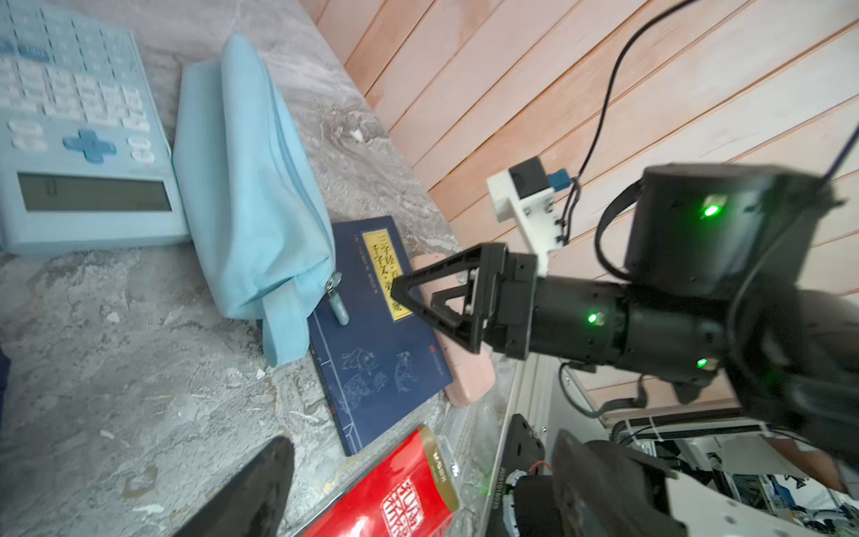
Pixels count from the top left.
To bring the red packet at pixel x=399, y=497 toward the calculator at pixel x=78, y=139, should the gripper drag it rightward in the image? No
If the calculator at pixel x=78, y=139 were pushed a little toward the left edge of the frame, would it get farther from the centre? Yes
